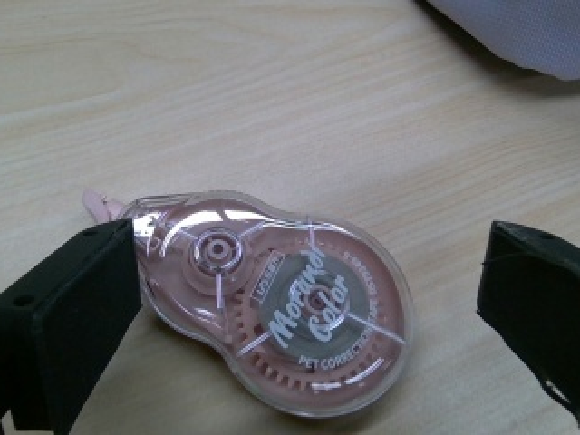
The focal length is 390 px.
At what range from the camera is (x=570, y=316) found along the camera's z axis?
0.236 feet

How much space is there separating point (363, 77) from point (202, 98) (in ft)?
0.217

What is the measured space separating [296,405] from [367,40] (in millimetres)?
147

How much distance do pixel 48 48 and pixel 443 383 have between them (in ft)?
0.581

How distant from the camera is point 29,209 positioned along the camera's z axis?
116 millimetres

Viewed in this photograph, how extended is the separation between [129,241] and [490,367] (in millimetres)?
106

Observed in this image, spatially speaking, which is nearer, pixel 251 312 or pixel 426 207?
pixel 251 312

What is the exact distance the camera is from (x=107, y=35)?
0.494ft

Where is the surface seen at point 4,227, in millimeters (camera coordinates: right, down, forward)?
(-85, 3, 112)

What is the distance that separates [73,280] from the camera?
0.065m

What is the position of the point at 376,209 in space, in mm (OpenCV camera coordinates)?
(29, -3, 135)

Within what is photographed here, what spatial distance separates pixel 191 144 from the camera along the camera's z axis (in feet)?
0.442

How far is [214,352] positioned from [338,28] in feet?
0.468

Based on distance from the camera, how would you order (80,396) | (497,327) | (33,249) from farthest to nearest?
(33,249), (497,327), (80,396)

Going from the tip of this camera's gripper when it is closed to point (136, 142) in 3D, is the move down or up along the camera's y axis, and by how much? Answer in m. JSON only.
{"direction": "up", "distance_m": 0.033}

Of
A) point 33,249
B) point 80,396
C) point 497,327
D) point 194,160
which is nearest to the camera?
point 80,396

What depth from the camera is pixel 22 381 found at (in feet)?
0.192

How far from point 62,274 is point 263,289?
5.2 cm

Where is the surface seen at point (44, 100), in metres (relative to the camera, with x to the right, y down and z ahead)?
(-0.086, -0.041, 0.133)

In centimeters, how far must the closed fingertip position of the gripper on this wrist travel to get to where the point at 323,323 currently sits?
2.3

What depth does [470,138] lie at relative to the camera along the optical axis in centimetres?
15.5

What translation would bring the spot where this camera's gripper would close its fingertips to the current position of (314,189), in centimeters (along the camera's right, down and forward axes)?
(0.3, -1.7, 2.1)

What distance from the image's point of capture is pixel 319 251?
0.112 meters

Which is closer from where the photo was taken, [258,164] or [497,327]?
[497,327]

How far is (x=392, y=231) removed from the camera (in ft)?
0.434

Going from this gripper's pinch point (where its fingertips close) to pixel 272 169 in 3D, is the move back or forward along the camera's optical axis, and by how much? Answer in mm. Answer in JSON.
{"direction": "forward", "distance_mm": 22}
